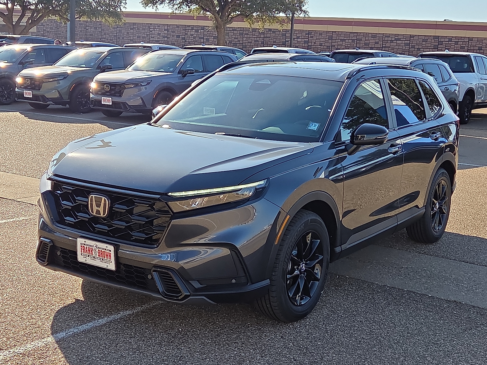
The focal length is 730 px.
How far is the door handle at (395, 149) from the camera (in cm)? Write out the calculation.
Endpoints: (387, 149), (401, 149)
Physical size ~ 11.3 cm
Apparent size = 401 - 387 = 14 px
Depth = focal length * physical size / apparent size = 730 * 11.3 / 14 = 589.2 cm
